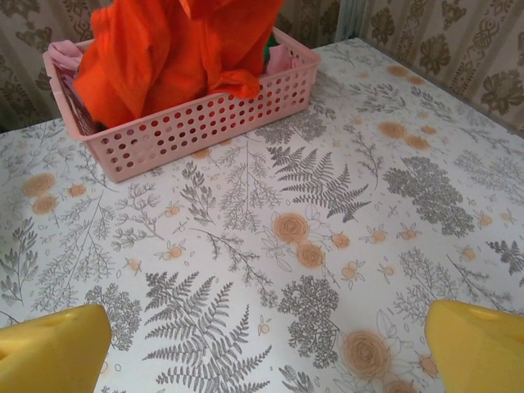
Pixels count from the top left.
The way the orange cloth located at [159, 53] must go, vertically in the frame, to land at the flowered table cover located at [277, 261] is down.
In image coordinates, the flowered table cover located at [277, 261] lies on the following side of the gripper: right.
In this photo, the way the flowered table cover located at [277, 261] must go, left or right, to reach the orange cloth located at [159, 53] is left.
